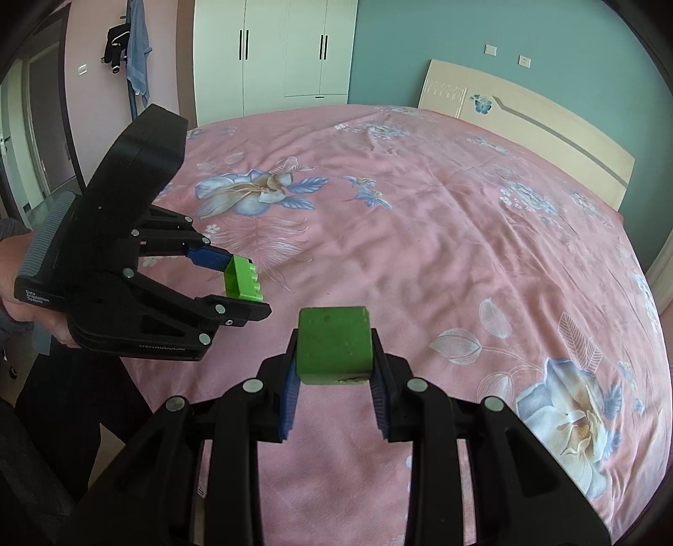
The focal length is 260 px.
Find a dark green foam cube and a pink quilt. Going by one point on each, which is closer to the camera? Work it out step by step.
Dark green foam cube: at (335, 353), depth ≈ 9.5 cm
Pink quilt: at (491, 271), depth ≈ 32.5 cm
Depths: 9.5 < 32.5
Closer: dark green foam cube
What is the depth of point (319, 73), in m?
1.862
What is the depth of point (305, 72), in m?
1.766
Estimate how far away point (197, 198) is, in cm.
40.9
